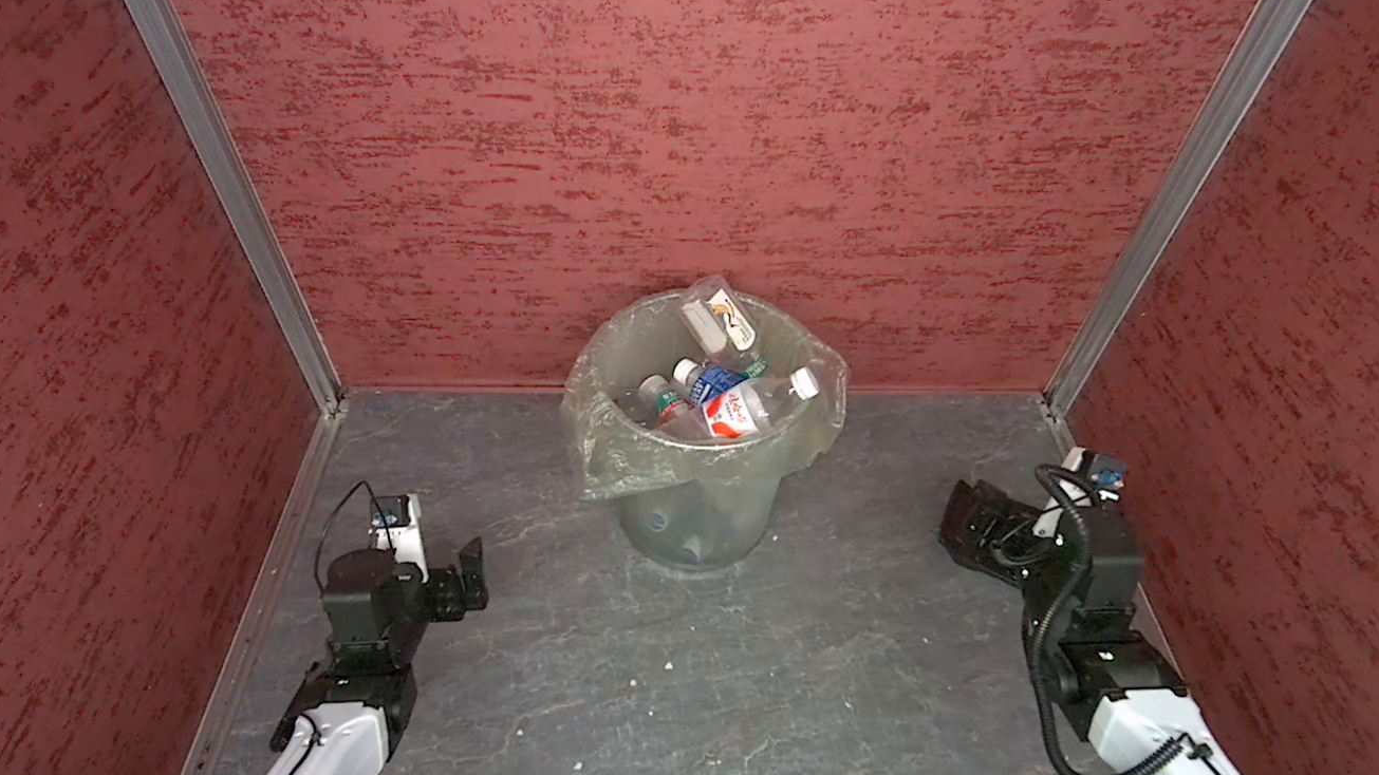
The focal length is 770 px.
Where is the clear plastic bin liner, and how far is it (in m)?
(615, 449), 0.820 m
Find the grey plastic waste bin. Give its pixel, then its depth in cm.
(695, 506), 91.6 cm
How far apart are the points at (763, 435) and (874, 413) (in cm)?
48.0
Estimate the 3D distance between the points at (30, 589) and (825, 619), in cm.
83.9
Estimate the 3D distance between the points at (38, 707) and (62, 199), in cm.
47.2
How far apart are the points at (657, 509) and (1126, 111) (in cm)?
73.6
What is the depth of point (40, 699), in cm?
69.8
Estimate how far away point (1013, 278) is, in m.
1.10
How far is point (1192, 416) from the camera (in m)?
0.97
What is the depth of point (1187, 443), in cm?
98.1
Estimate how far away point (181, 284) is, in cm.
89.7
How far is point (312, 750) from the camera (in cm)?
55.1
